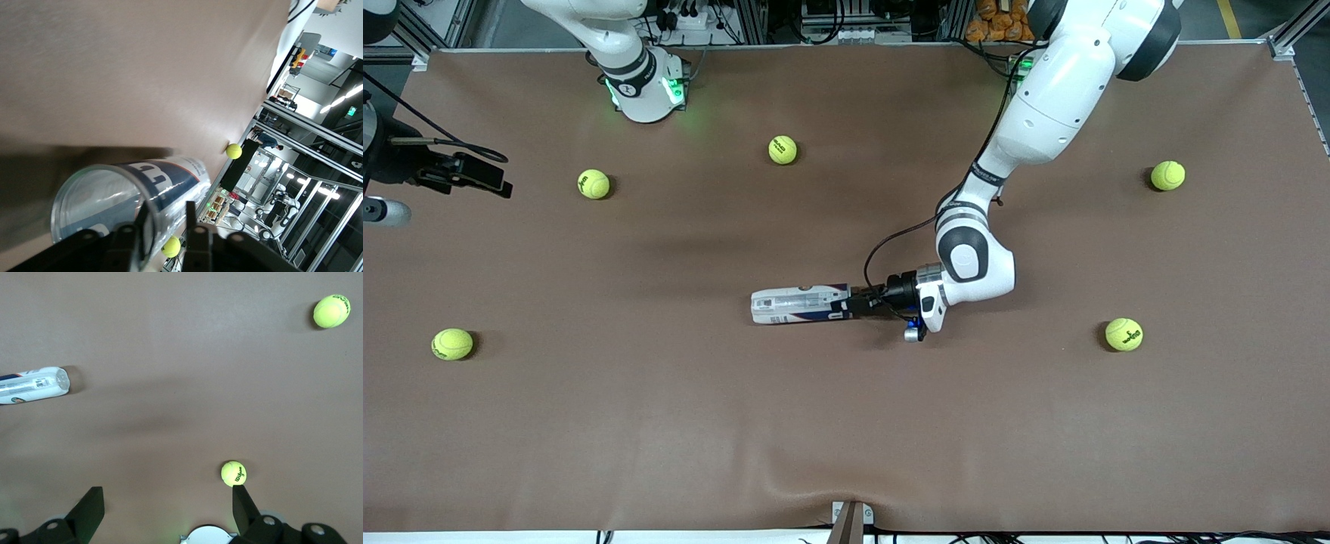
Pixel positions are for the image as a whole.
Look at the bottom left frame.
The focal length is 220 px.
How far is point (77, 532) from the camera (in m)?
0.11
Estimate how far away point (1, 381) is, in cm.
52.8
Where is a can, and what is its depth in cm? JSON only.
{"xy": [34, 384], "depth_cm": 51.9}
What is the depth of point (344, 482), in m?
0.63
